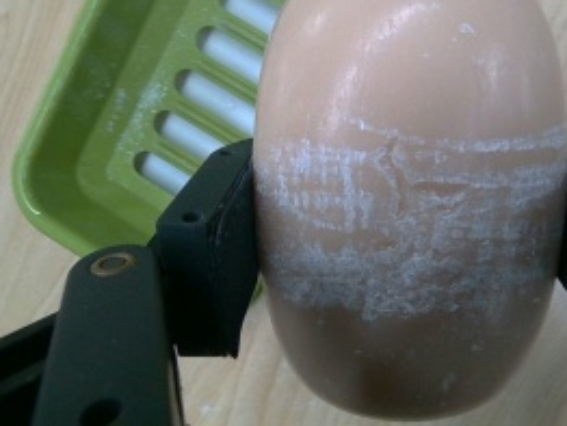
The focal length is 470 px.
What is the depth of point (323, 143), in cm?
6.5
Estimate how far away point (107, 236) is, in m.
0.16
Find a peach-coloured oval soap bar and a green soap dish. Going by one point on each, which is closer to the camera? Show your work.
Peach-coloured oval soap bar: pixel (410, 143), depth ~ 6.4 cm
Green soap dish: pixel (150, 98), depth ~ 16.7 cm
Comparison: 6.4 < 16.7
Answer: peach-coloured oval soap bar
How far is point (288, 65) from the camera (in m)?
0.07
